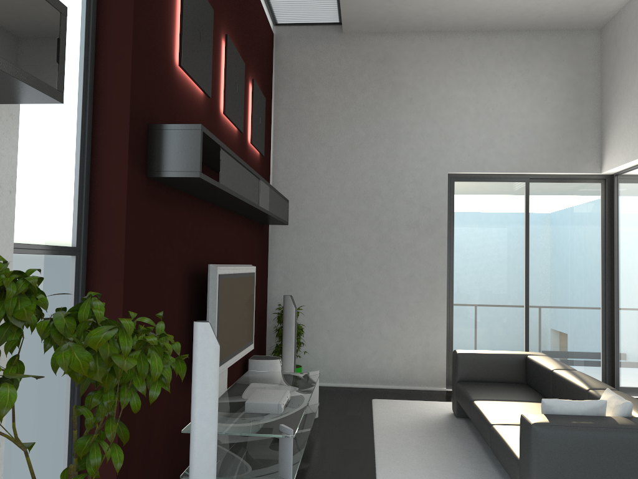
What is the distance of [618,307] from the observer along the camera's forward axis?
6.62m

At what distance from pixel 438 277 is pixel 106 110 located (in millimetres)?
4902

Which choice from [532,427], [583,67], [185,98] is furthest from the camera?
[583,67]

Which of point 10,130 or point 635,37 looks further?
point 635,37

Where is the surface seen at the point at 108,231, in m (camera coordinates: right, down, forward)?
(-1.09, -0.04, 2.85)

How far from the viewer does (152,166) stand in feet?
10.2

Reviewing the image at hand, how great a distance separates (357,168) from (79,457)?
6.01m

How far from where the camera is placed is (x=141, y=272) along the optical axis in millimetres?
3046

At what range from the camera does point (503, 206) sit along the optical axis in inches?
274

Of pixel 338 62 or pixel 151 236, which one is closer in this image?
pixel 151 236

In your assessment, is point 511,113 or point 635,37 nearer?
point 635,37

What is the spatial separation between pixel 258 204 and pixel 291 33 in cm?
333

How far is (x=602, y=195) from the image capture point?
6880mm

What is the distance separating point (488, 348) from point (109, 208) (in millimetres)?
5362

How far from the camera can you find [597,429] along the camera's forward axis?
3019 millimetres

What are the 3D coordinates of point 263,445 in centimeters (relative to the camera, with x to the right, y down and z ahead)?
(-42, 155, 417)

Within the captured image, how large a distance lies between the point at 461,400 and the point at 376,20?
4.51 m

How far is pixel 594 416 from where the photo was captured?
126 inches

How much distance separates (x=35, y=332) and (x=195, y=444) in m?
1.17

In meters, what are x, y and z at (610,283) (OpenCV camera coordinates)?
(3.59, 0.54, 6.80)

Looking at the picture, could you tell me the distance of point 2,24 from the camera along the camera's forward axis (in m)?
1.40

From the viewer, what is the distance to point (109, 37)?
290 cm

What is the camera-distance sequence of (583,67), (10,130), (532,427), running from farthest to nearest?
(583,67), (532,427), (10,130)
